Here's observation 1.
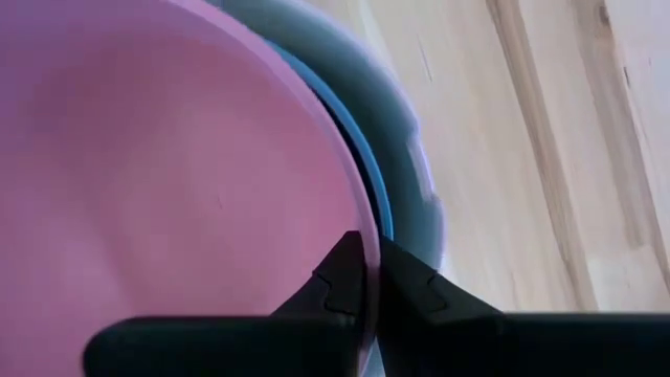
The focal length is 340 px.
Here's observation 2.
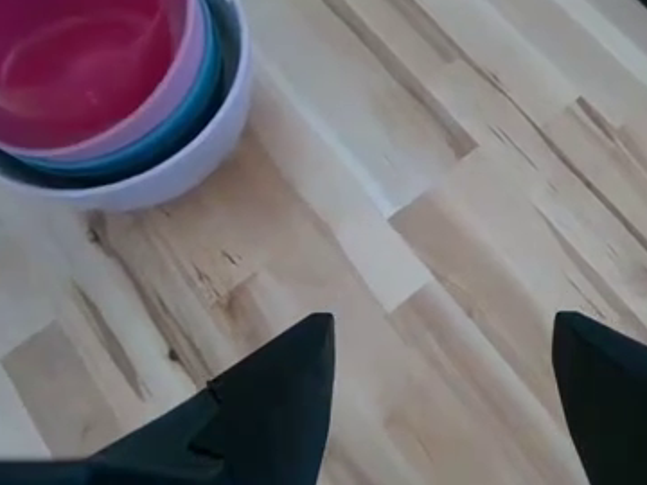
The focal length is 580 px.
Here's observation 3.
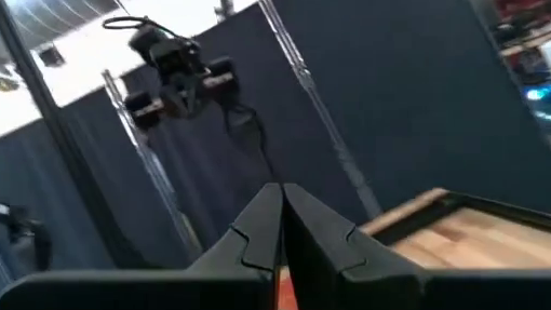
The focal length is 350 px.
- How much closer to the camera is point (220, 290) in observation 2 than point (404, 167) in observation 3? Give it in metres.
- 1.191 m
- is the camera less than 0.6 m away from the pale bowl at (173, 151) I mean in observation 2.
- yes
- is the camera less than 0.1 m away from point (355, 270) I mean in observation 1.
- yes
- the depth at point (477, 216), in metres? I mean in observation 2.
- 0.400 m
